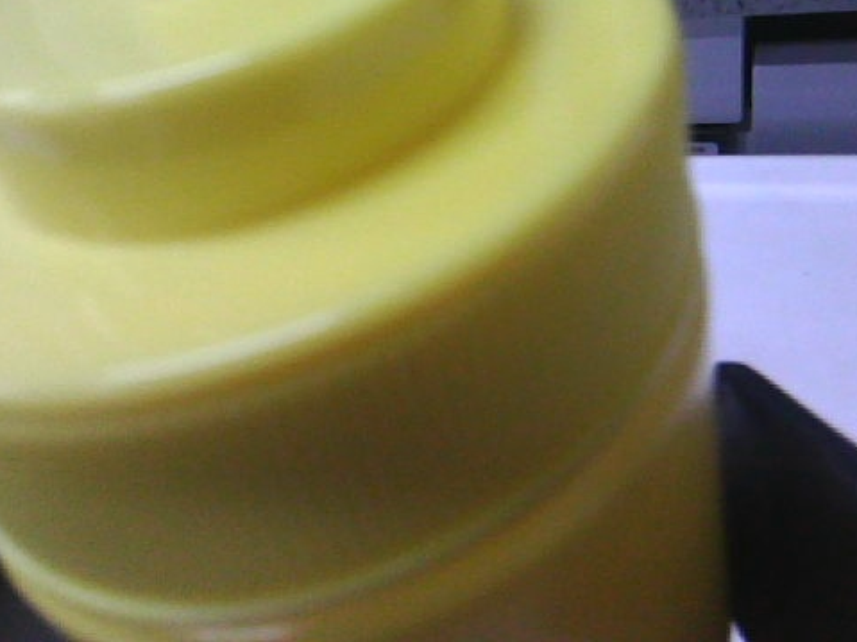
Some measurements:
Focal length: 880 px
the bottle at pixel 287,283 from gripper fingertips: 7.3 cm
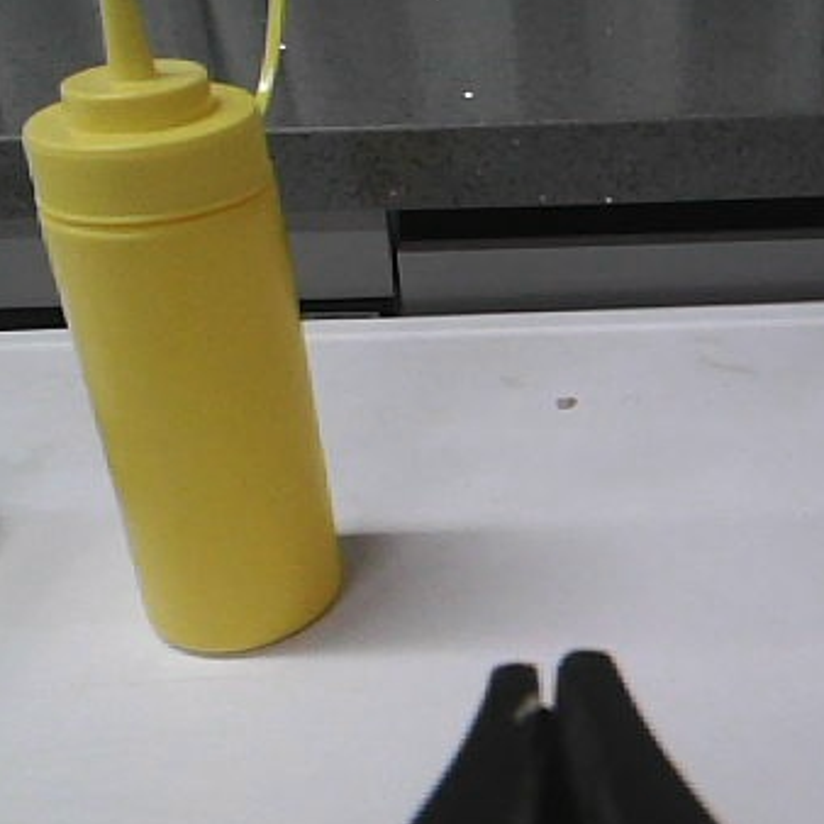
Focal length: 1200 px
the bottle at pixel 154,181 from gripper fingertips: 22.9 cm
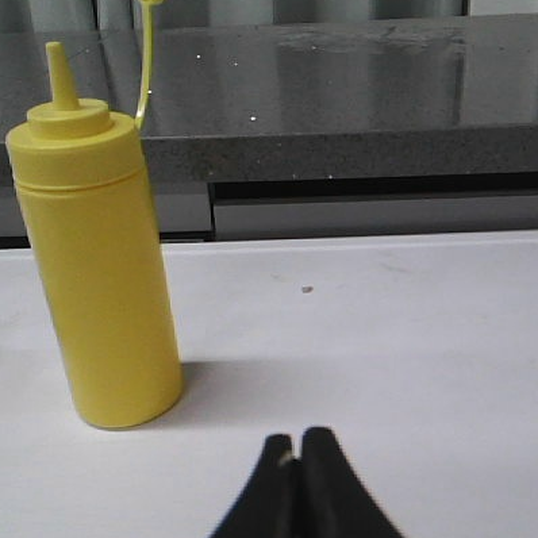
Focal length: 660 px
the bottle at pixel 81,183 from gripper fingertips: 22.9 cm
